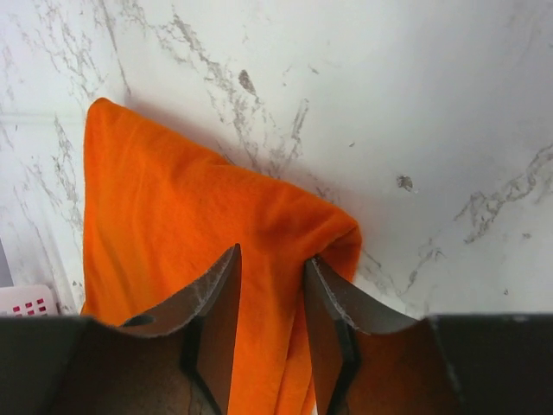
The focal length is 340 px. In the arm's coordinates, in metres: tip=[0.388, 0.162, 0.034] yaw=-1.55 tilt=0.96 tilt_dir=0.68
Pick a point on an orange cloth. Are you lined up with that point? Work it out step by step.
Orange cloth: at (168, 205)
Going straight down, the gripper lands at: (270, 255)
Offset right in the picture ≈ -0.066 m
Offset up in the picture ≈ 0.017 m
Picture right, in the arm's axes = (cos(yaw), sin(yaw)) = (cos(-1.55), sin(-1.55)) = (0.021, -1.000)
Picture up, in the arm's axes = (-sin(yaw), cos(yaw)) = (1.000, 0.021)
Move = offset right · picture right + offset up · picture up = -0.066 · (0.021, -1.000) + 0.017 · (1.000, 0.021) = (0.016, 0.066) m
Goal = tip + move = (0.388, 0.162) + (0.016, 0.066) = (0.404, 0.228) m
Distance to move = √(0.016² + 0.066²) = 0.068 m
Lined up (within 0.02 m)? 0.068 ≥ 0.02, so no
